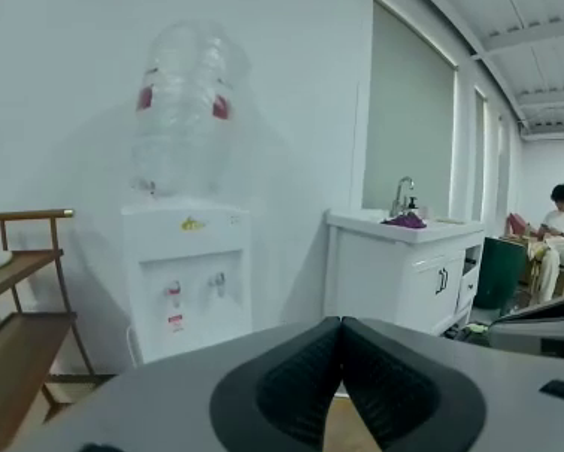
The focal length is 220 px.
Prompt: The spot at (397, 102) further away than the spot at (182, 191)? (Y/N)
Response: Y

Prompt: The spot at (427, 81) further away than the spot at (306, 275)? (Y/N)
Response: Y

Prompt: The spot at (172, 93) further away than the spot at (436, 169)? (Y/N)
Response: N

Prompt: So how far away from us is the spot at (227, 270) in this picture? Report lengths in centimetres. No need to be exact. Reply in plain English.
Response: I'd say 58 centimetres.

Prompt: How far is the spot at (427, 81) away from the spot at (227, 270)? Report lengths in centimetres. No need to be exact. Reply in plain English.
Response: Looks like 217 centimetres.

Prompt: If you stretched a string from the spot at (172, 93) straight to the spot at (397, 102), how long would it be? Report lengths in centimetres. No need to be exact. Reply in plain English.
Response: Somewhere around 152 centimetres.

